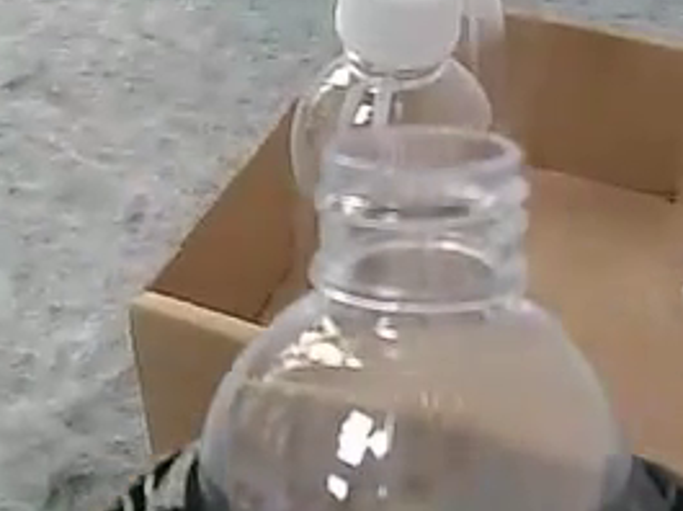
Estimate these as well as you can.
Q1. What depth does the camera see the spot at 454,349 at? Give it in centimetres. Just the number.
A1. 11.4

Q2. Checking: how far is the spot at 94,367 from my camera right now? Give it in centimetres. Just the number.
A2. 30.5

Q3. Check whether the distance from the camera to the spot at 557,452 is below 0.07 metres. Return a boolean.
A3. false

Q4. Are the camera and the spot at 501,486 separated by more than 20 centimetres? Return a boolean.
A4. false

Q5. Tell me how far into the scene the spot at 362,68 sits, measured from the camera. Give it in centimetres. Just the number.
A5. 21.5

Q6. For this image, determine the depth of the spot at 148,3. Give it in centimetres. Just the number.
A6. 44.7

